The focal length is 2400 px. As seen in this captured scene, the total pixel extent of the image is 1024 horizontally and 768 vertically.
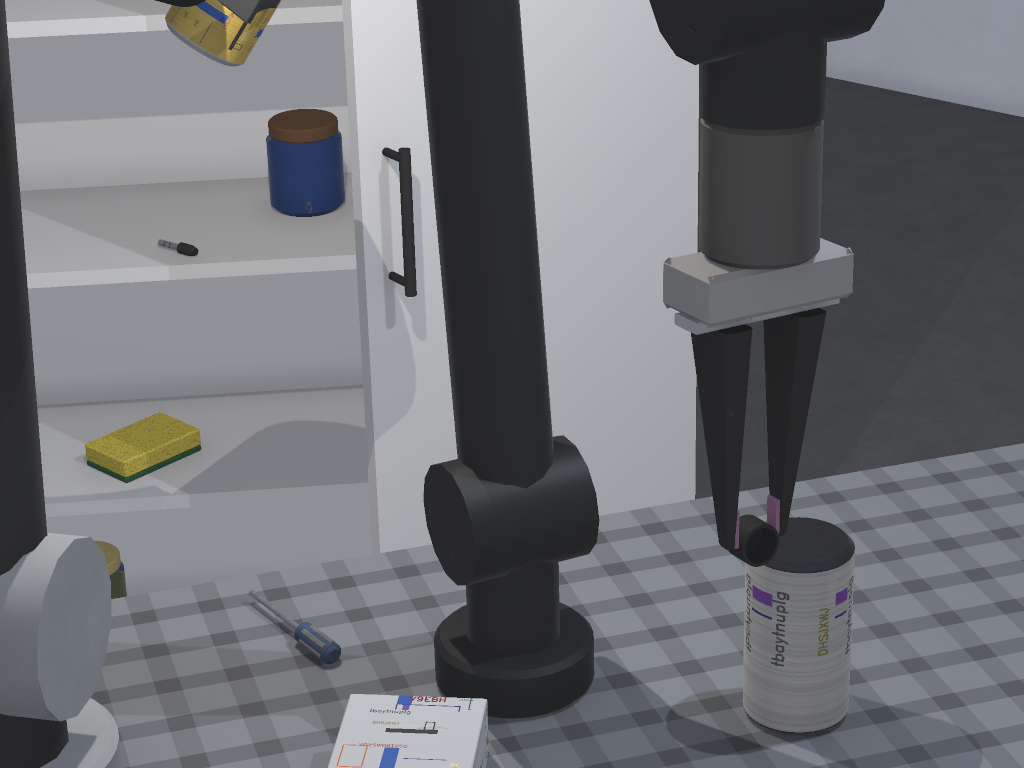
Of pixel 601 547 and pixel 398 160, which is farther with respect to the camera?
pixel 398 160

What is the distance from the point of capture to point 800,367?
1.175m

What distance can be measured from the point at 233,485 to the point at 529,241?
3.855ft

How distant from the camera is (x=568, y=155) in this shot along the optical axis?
7.567 ft

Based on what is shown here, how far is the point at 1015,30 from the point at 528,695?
313.8 cm

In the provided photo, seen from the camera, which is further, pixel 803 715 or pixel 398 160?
pixel 398 160

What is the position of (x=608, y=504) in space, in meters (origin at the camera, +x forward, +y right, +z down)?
(2.497, 0.101, 0.126)

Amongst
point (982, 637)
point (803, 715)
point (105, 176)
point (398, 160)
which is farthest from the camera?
point (105, 176)

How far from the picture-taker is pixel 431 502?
1.503 metres

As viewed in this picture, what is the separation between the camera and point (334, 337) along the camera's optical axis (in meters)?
2.742

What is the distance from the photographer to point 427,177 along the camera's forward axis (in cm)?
220.8

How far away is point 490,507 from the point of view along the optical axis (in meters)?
1.454

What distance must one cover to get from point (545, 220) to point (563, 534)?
0.875 meters

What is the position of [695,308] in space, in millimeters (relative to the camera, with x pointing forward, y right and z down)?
(1138, 87, -36)

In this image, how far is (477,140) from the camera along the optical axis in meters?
1.395

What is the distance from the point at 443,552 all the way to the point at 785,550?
21.5 cm

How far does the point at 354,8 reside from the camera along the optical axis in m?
2.097
